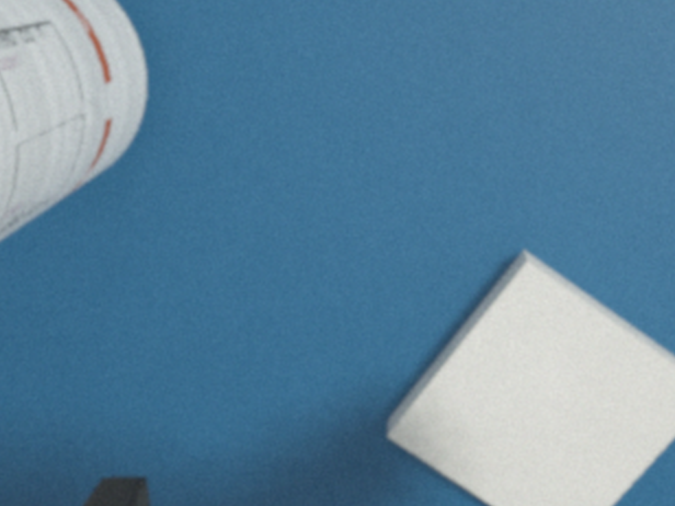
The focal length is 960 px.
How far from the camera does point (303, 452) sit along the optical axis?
0.827ft

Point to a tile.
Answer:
(546, 404)

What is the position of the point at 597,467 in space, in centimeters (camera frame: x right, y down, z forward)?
(6.5, 5.3, 23.6)

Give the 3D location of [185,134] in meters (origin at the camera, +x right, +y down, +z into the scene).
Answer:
(-0.036, -0.028, 0.229)

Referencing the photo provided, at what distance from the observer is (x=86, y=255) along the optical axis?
0.241 meters

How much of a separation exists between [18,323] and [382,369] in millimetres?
93

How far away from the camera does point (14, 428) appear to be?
0.257m

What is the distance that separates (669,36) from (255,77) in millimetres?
95

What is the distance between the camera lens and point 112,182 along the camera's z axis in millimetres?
235

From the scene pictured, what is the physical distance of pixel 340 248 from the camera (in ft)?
0.769

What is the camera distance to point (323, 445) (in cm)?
25.1

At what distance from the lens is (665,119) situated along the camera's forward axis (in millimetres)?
218

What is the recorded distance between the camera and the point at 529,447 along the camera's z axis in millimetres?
236
